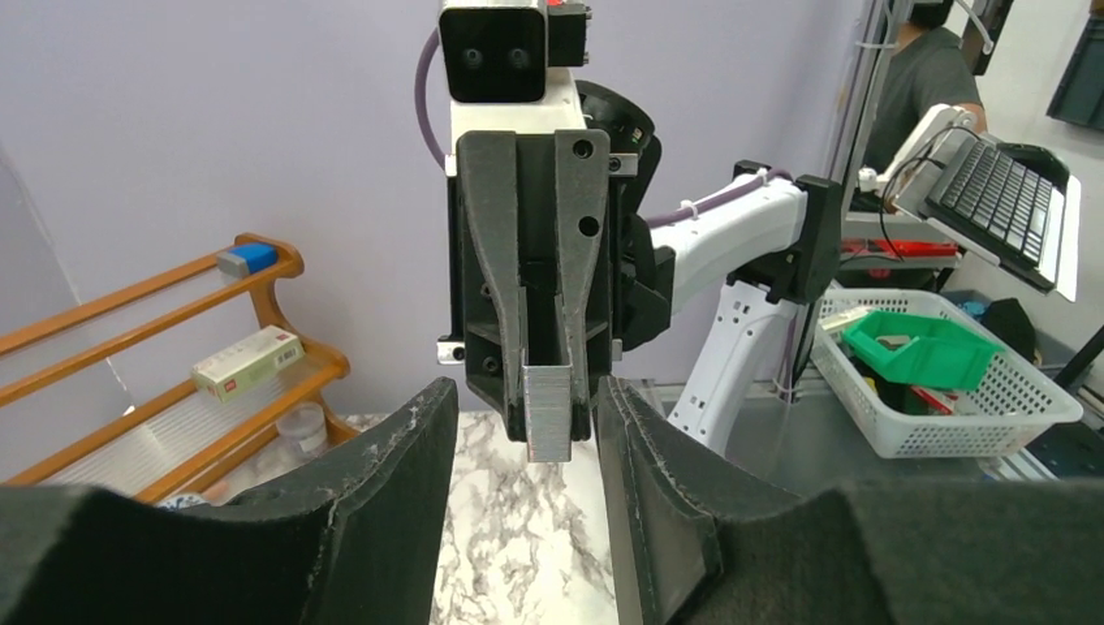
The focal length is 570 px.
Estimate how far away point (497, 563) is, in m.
0.647
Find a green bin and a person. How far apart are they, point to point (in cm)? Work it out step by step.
Green bin: pixel (918, 349), depth ~ 84.0 cm
Person: pixel (931, 78), depth ~ 132.0 cm
Offset across the image ~ 70.4 cm
Depth offset = 132.0 - 84.0 = 48.0 cm
Total distance = sqrt(offset across the image**2 + depth offset**2) = sqrt(70.4**2 + 48.0**2) = 85.2 cm
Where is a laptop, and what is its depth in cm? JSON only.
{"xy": [1008, 195], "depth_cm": 66.7}
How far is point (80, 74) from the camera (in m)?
0.648
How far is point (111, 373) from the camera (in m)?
0.782
